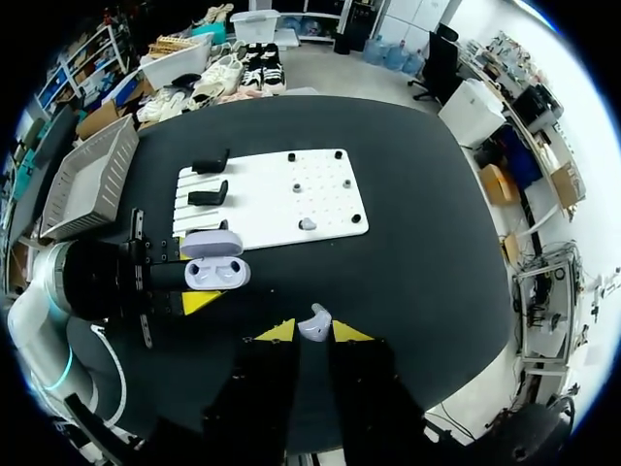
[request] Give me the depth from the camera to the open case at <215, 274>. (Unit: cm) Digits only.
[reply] 13.5
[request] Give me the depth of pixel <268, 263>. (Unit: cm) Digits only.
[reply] 27.7
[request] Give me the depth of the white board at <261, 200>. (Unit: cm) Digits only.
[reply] 29.1
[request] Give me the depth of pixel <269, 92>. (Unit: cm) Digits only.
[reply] 59.1
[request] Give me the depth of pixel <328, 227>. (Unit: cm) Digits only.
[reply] 29.5
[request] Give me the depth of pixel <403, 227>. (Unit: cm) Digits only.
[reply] 32.2
